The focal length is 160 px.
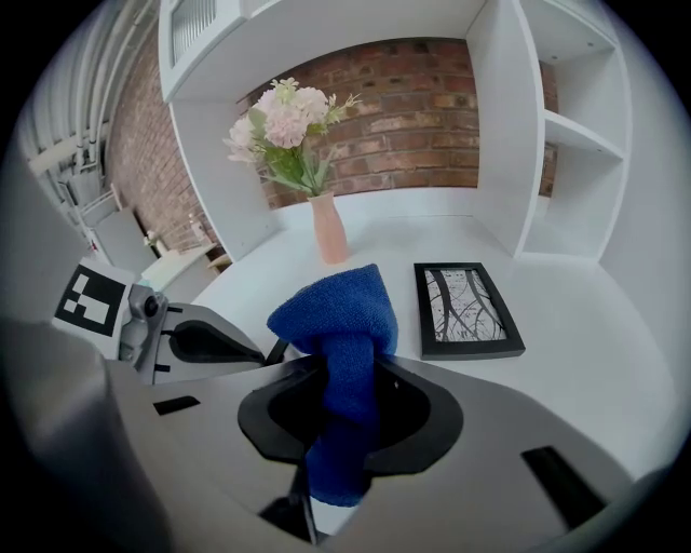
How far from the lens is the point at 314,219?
0.920 ft

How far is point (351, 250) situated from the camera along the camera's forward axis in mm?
351

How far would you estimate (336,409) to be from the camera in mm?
75

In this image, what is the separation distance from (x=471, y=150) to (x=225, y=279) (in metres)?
0.789

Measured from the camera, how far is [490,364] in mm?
120

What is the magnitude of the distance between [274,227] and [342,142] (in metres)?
0.388

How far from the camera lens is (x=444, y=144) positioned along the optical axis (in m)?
0.366

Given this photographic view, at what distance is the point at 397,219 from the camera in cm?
44.7

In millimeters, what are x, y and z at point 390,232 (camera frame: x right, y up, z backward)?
(91, 101, -388)

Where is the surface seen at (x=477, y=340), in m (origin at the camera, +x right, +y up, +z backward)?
(0.127, -0.068, -0.136)

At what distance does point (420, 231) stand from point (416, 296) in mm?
214

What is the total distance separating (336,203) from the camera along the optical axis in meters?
0.493

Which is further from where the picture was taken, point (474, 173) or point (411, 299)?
point (474, 173)

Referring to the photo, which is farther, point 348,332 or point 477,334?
point 477,334

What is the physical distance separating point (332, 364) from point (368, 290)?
0.048 metres

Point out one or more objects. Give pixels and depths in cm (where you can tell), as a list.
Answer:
- blue cloth (336,325): 8.6 cm
- white tabletop (605,358)

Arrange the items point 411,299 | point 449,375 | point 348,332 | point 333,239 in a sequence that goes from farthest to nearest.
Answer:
point 333,239
point 411,299
point 348,332
point 449,375

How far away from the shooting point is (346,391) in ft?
0.249
